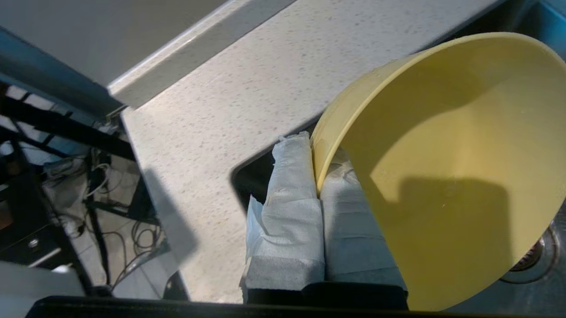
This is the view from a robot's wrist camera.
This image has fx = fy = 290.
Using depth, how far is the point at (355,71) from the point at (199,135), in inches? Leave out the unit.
8.1

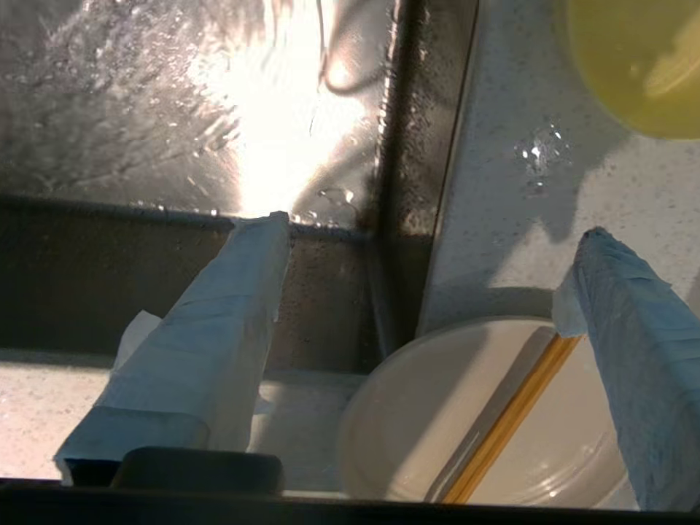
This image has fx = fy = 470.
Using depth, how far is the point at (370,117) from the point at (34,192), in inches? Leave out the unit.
13.1

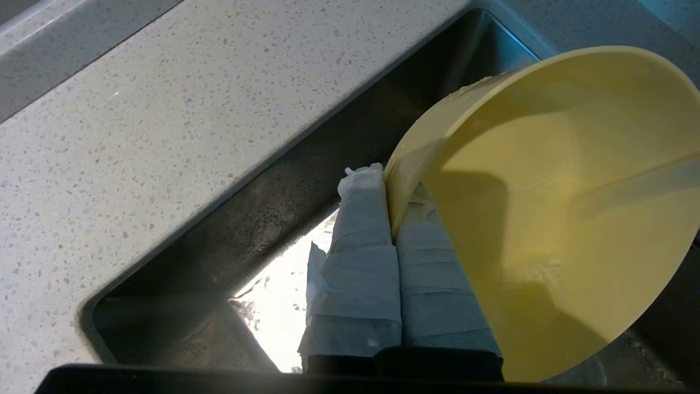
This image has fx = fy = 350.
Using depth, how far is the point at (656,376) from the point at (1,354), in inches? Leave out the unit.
25.8

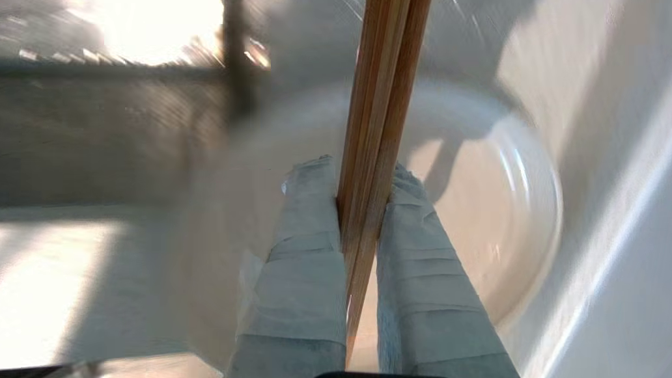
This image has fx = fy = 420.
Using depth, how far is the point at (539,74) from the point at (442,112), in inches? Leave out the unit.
2.0

